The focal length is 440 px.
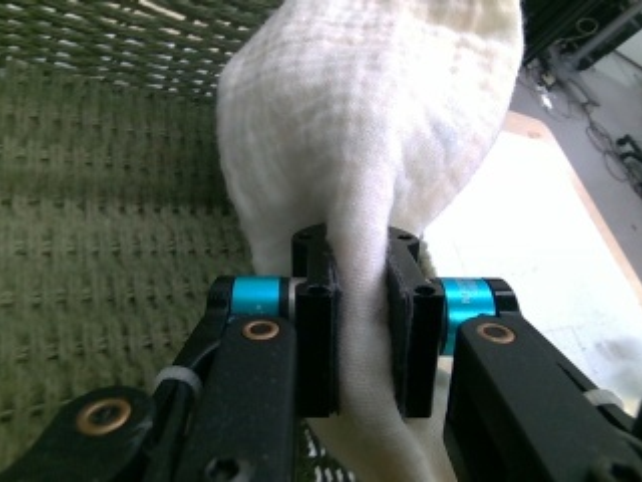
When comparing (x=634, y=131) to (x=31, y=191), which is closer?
(x=31, y=191)

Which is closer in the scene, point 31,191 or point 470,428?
point 470,428

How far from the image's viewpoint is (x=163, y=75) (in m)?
0.27

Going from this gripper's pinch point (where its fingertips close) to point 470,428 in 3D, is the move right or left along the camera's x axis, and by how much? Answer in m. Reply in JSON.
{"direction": "right", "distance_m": 0.017}

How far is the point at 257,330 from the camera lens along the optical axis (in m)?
0.07

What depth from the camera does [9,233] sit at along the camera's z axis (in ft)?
0.64

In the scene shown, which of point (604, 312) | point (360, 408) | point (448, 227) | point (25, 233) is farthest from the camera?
point (604, 312)

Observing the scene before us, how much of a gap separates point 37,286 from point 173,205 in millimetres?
83

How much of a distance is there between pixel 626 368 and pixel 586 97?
3.41m

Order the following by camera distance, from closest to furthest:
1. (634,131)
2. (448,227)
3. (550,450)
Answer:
(550,450), (448,227), (634,131)

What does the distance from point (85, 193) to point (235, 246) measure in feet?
0.28

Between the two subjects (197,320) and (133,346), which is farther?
(197,320)

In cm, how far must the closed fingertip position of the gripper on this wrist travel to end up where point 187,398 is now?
6.0

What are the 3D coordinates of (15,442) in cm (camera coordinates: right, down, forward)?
(-11.8, 7.7, 16.3)

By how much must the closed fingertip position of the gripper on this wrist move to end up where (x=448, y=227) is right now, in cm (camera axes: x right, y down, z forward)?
(11.1, -2.0, 29.4)

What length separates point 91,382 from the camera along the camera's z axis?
18.5cm

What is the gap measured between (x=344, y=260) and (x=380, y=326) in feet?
0.05

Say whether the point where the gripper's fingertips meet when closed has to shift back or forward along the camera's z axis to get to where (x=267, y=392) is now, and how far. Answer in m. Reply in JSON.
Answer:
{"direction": "back", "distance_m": 0.058}

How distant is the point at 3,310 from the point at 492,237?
0.41 metres

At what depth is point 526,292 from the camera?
16.85 inches

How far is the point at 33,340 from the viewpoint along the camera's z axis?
0.18 m

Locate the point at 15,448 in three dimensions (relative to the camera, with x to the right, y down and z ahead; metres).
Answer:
(-0.117, 0.079, 0.162)

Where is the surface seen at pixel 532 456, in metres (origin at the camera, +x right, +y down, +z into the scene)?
(0.023, 0.024, 0.048)

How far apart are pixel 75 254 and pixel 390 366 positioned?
181 millimetres

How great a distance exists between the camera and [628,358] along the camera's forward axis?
48.1 centimetres

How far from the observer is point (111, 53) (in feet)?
0.81

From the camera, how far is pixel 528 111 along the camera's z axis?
2540mm
